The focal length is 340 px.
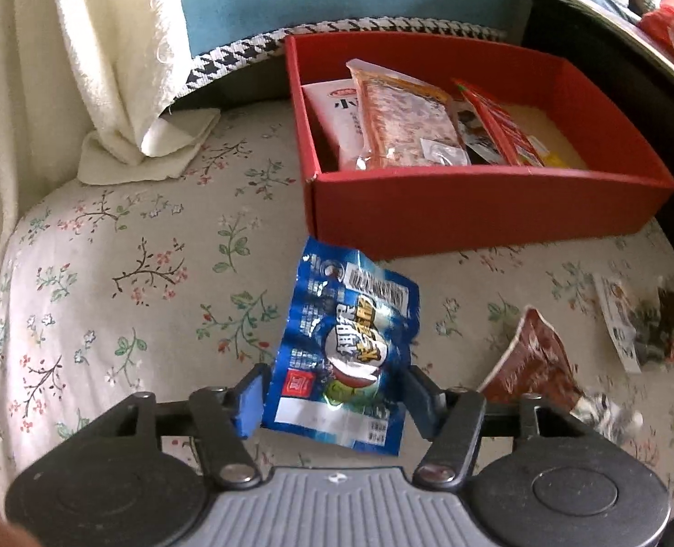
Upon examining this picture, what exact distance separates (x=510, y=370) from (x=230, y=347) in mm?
141

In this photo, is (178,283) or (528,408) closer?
(528,408)

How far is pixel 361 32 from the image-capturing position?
0.224 m

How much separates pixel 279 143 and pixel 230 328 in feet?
0.490

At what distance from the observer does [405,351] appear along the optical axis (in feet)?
0.456

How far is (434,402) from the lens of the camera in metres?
0.099

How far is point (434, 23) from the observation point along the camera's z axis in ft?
0.803

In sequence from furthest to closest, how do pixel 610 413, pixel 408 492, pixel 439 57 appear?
pixel 439 57 → pixel 610 413 → pixel 408 492

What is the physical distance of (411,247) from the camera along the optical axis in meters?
0.182

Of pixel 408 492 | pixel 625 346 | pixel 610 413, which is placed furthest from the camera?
pixel 625 346

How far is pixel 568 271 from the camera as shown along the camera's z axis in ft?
0.631

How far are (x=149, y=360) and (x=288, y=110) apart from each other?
0.747 ft

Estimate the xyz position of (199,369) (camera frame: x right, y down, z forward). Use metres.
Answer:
(-0.071, 0.048, 0.159)

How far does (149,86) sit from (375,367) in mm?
213

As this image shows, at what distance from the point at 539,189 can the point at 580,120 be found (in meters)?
0.193

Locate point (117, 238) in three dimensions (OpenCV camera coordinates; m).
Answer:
(-0.151, -0.026, 0.199)

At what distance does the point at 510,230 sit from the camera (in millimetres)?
182

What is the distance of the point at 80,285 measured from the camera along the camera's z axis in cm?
18.0

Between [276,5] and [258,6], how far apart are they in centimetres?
1.4

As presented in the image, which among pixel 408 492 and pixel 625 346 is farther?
pixel 625 346

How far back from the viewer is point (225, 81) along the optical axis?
0.244 metres

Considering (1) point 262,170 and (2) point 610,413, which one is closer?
(2) point 610,413

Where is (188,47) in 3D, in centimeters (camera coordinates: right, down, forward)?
(-9.5, -14.8, 16.9)
